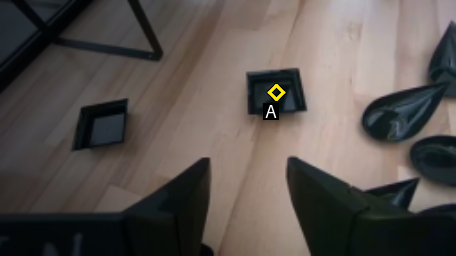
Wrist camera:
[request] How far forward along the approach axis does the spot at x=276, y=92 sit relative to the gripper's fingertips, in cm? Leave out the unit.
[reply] 17.6
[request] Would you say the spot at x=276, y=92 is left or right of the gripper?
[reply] right
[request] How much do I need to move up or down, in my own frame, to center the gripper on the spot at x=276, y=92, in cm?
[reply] up: 0.4
